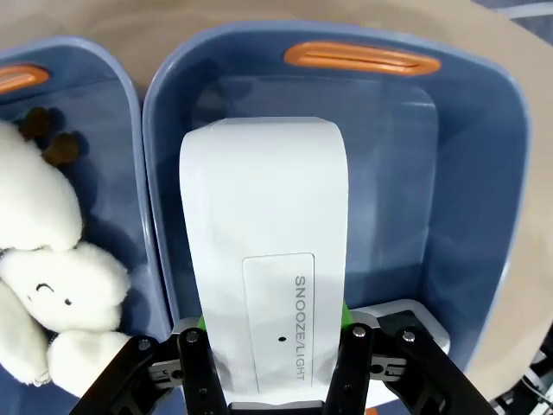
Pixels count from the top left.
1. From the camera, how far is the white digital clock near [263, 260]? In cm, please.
9.0 centimetres
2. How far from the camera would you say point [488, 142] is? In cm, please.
16.7 centimetres
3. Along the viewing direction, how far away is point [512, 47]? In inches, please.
8.4 inches
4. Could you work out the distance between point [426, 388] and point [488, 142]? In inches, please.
6.3 inches
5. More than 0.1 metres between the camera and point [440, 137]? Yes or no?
yes
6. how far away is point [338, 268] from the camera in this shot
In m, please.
0.095 metres
